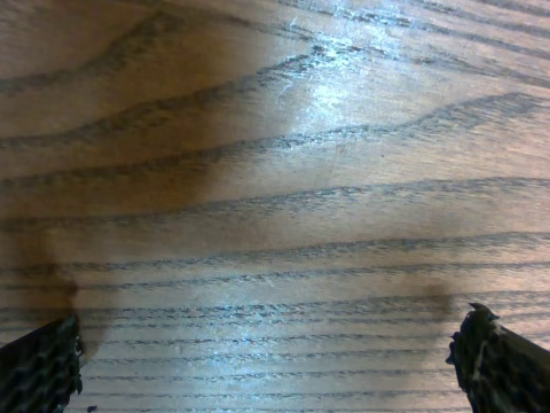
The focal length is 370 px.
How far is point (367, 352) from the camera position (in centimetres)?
10.8

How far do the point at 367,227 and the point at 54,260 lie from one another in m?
0.078

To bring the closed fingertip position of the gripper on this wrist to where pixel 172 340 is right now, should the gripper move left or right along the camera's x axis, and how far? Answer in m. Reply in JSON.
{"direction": "left", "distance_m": 0.022}

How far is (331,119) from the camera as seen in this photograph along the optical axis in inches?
3.39

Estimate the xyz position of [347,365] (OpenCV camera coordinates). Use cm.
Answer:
(2.1, 4.6, 10.9)

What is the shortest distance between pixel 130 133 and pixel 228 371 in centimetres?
6.9

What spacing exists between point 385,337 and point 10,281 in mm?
100

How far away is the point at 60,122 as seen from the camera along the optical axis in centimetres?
7.9

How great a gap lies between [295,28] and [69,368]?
9.6 cm

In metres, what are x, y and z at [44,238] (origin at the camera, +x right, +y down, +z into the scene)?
(-0.055, 0.008, 0.086)

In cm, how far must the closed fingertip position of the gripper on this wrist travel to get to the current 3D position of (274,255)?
2.2

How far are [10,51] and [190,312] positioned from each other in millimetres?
72

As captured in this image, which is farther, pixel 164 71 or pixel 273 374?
pixel 273 374

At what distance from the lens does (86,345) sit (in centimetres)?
9.6

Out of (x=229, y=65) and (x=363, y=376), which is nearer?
(x=229, y=65)

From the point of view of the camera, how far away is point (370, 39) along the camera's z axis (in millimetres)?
82

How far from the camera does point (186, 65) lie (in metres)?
0.079

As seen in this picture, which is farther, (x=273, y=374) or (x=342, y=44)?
(x=273, y=374)

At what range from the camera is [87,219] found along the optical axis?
86 millimetres

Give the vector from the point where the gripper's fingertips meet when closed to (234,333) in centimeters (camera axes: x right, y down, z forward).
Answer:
(-0.5, 0.0, 0.6)

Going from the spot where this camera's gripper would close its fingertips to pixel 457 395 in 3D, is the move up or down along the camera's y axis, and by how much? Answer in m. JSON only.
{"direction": "down", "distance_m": 0.025}

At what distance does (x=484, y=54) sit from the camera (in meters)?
0.086

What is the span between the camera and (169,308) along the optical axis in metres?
0.096

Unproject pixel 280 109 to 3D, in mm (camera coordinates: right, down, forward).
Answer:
(1, -22, 84)

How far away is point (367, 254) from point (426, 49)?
1.98 inches
